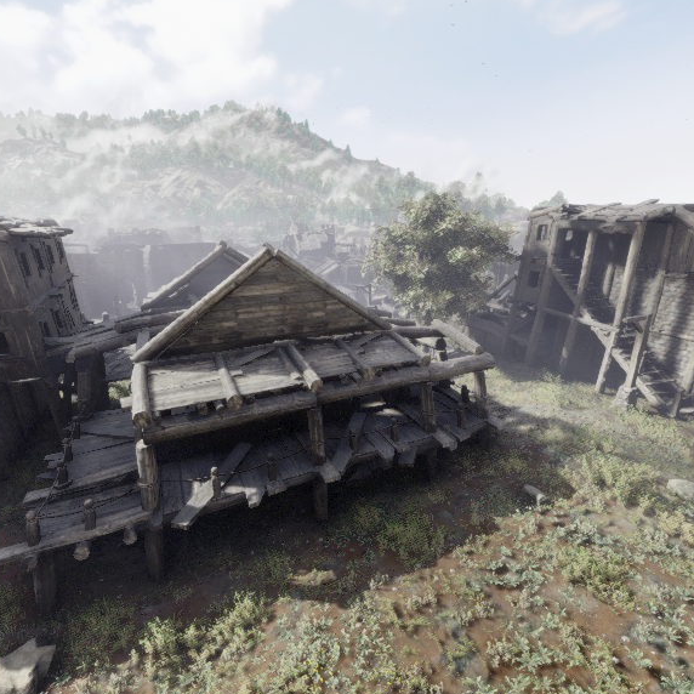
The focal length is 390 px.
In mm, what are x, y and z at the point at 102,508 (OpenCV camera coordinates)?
(-6400, 4223, 10000)

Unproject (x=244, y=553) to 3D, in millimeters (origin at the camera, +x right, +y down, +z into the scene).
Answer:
(-2914, 5826, 10939)

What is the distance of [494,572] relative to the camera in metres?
9.35

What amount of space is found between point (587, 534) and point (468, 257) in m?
15.9

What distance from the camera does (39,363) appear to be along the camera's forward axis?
1446 centimetres

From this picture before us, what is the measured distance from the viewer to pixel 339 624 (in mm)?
8515

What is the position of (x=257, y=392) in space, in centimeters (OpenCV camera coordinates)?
(-245, 123, 1053)

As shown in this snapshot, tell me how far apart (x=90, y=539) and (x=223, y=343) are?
599 cm

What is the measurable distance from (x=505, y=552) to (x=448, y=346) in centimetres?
2039

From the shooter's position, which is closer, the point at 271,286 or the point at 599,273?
the point at 271,286

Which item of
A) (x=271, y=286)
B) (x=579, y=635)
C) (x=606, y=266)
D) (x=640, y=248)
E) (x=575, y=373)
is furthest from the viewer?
(x=575, y=373)

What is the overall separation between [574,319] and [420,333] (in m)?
12.2

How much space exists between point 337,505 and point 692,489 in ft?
34.4

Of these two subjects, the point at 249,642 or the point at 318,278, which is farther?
the point at 318,278

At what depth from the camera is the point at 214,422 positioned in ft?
32.8

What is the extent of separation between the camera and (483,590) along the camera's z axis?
8.86m

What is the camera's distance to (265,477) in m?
11.1

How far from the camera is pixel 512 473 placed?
13.2 metres

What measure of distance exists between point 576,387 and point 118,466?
2203cm

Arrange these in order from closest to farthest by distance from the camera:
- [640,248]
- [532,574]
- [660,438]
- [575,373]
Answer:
[532,574]
[660,438]
[640,248]
[575,373]

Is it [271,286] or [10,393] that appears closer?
[271,286]

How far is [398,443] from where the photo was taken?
12833 millimetres

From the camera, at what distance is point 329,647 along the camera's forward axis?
26.4ft
